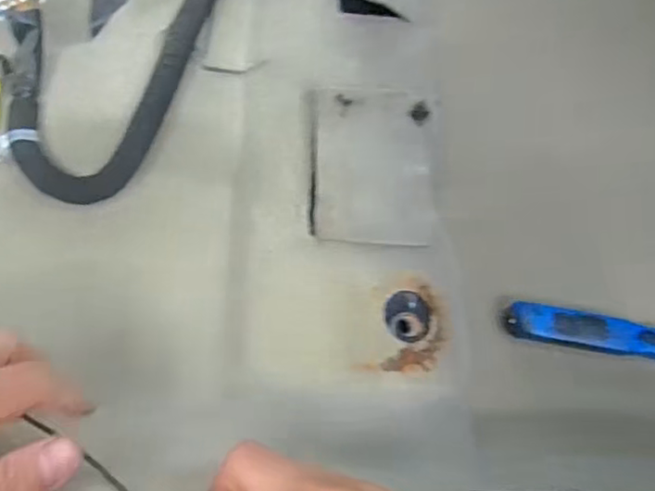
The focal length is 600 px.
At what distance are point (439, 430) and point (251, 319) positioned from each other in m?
0.121

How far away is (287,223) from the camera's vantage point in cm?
37.2

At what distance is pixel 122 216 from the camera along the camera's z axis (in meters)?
0.410

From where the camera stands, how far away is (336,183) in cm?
36.0

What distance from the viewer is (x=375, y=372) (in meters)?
0.351

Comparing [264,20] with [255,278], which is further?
[264,20]

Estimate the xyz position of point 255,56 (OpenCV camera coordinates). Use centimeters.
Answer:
(-5.1, -13.4, 40.9)

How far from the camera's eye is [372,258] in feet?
1.184

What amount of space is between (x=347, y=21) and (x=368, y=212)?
0.135 metres

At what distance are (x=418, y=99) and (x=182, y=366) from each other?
0.232 m

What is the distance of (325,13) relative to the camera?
39.8 centimetres

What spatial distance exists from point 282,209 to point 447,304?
0.115 meters

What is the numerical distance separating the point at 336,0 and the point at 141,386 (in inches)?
11.34

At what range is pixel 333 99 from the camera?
0.372 m

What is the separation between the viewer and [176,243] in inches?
15.98

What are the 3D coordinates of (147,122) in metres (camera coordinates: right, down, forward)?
(-0.123, -0.084, 0.393)

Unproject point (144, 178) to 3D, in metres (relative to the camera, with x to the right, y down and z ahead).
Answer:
(-0.130, -0.047, 0.410)

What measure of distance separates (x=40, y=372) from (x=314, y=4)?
0.288 m

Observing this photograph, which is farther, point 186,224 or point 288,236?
point 186,224

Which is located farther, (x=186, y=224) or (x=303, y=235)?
(x=186, y=224)

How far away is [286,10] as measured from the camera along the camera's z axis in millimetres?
408
